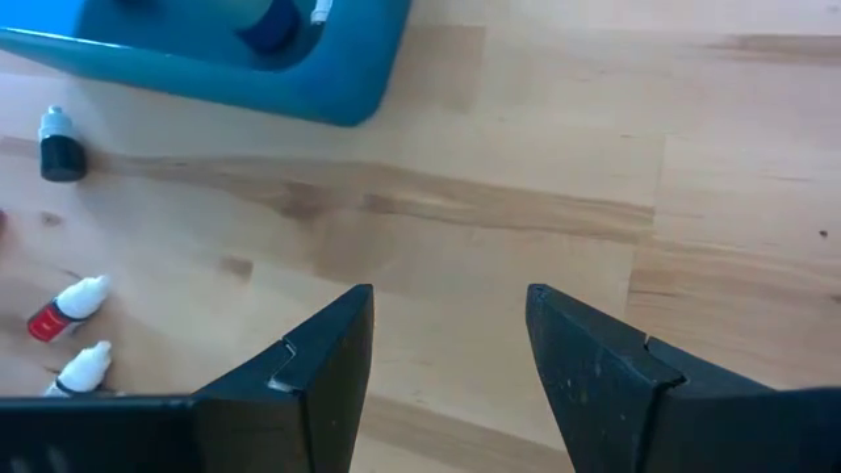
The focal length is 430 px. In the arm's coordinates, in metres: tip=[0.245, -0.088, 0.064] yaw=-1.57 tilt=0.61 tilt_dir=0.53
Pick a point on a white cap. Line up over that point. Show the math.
White cap: at (57, 124)
Going straight down, the gripper lands at: (506, 307)
Offset right in the image ≈ -0.259 m
Offset up in the image ≈ 0.108 m
Image right, in the arm's axes = (cos(yaw), sin(yaw)) = (cos(-1.57), sin(-1.57)) = (0.001, -1.000)
Image up, in the arm's axes = (-sin(yaw), cos(yaw)) = (1.000, 0.001)
Move = offset right · image right + offset up · image up = -0.259 · (0.001, -1.000) + 0.108 · (1.000, 0.001) = (0.108, 0.259) m
Goal = tip + move = (0.245, -0.088) + (0.108, 0.259) = (0.353, 0.171) m
Length of the move = √(0.108² + 0.259²) = 0.281 m
Lined up before moving (within 0.02 m)? 0.281 ≥ 0.02, so no
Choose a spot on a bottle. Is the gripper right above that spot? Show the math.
Bottle: at (80, 300)
Going straight down, the gripper lands at: (506, 307)
Offset right in the image ≈ -0.221 m
Offset up in the image ≈ 0.003 m
Image right, in the arm's axes = (cos(yaw), sin(yaw)) = (cos(-1.57), sin(-1.57)) = (0.001, -1.000)
Image up, in the arm's axes = (-sin(yaw), cos(yaw)) = (1.000, 0.001)
Move = offset right · image right + offset up · image up = -0.221 · (0.001, -1.000) + 0.003 · (1.000, 0.001) = (0.003, 0.221) m
Goal = tip + move = (0.245, -0.088) + (0.003, 0.221) = (0.248, 0.133) m
Length of the move = √(0.003² + 0.221²) = 0.221 m
Lined up (within 0.02 m)? 0.221 ≥ 0.02, so no
